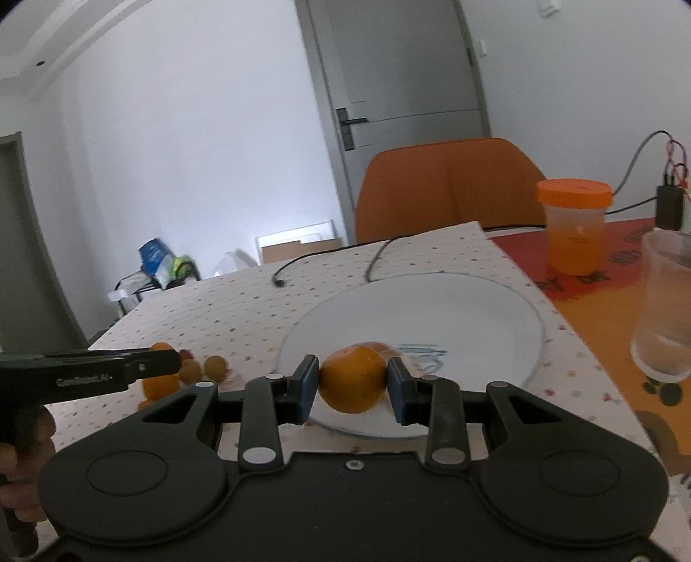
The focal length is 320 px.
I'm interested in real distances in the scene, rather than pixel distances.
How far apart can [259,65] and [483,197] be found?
1458mm

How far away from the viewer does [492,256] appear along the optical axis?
42.2cm

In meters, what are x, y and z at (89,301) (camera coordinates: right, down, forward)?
(-2.248, 0.122, 2.038)

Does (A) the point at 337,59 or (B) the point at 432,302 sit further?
(A) the point at 337,59

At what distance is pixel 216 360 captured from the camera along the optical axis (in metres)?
0.293

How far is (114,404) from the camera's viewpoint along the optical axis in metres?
0.276

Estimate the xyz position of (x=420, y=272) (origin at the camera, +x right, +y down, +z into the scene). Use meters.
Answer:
(0.085, -0.020, 0.421)

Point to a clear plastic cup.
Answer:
(667, 303)

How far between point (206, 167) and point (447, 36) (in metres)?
1.531

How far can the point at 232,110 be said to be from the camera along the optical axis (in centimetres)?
149.8

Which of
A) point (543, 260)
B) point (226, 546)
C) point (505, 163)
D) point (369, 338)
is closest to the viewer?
point (226, 546)

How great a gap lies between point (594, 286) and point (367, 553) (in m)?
0.385

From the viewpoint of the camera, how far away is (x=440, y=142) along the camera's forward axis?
73.3 cm

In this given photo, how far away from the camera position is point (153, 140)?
155.0 cm

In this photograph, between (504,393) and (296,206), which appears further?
(296,206)

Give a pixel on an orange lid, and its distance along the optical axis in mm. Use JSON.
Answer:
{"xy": [574, 194], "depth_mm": 287}

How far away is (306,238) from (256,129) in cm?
67.7

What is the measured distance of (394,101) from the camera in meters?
1.464

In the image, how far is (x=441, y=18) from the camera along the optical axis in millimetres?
1238
